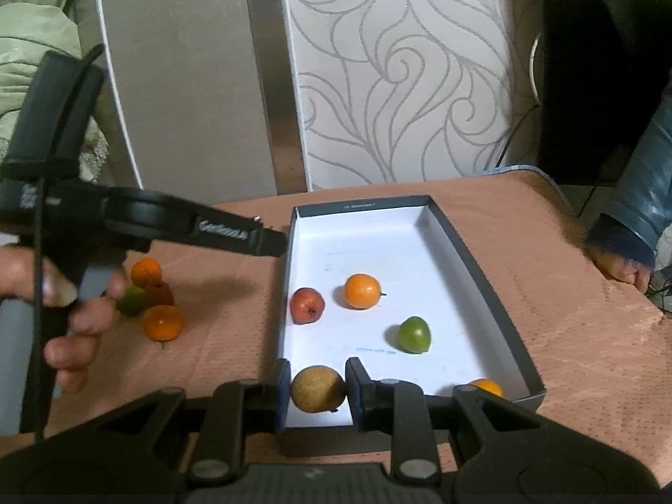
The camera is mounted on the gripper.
If you convert top-origin pixel y to y-up coordinates using y' = height - y, which has the larger y', the brown fruit at (319,390) or the red fruit at (305,304)?
=> the red fruit
If they were exactly equal in size, which would fill less of the frame: the red fruit at (305,304) or the brown fruit at (319,390)?
=> the red fruit
Towing the red fruit at (305,304) and the brown fruit at (319,390) away from the lens together, is the brown fruit at (319,390) the trailing one?
=> yes
Splitting the image with a vertical line between the red fruit at (305,304) and the green fruit at (414,336), is the green fruit at (414,336) in the left or right part?
=> right
For a viewer looking at a mirror reflection of this photo, which item sits on the left-hand side, the red fruit at (305,304) or the green fruit at (414,336)?
=> the green fruit
